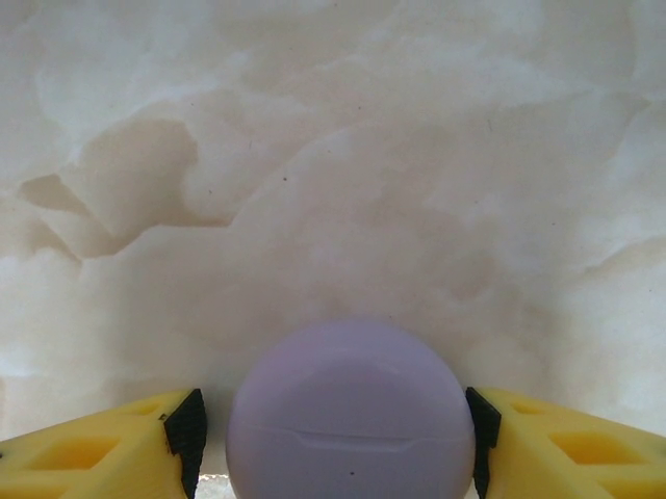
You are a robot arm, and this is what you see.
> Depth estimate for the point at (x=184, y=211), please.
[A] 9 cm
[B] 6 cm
A
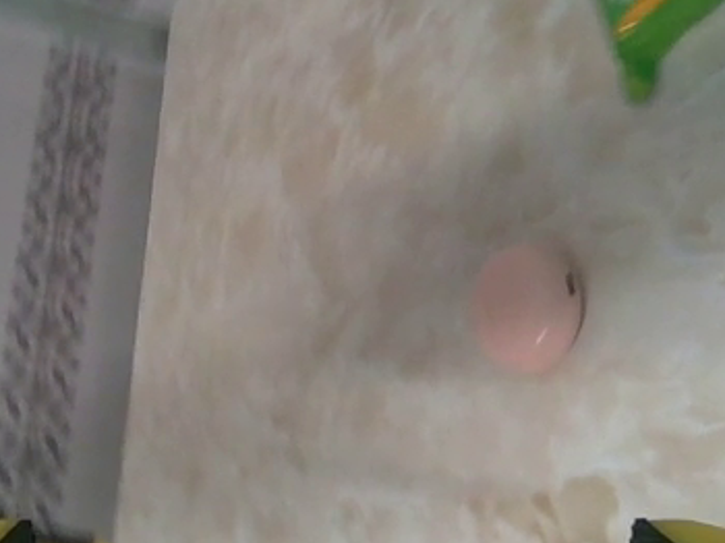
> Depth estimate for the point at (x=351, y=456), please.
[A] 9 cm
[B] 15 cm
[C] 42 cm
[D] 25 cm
C
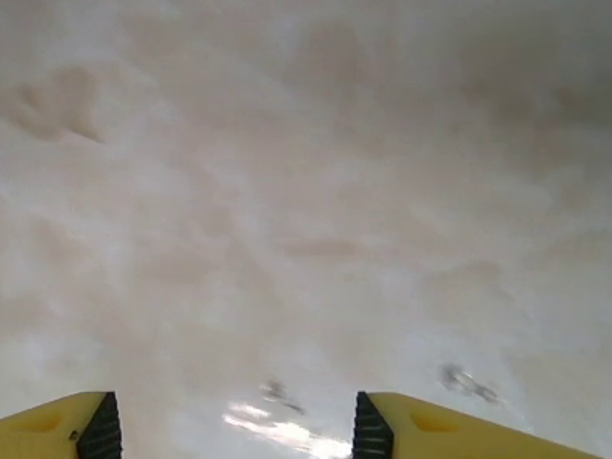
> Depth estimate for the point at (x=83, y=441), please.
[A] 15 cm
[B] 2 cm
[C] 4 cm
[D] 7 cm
D
